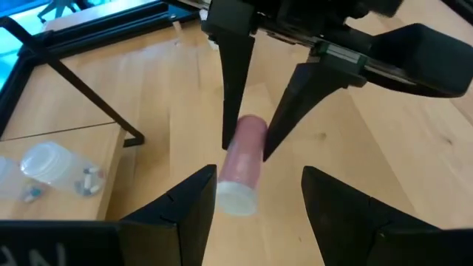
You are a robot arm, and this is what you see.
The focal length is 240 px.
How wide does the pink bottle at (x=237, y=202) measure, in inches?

0.8 inches.

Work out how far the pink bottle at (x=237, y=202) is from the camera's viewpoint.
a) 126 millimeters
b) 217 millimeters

a

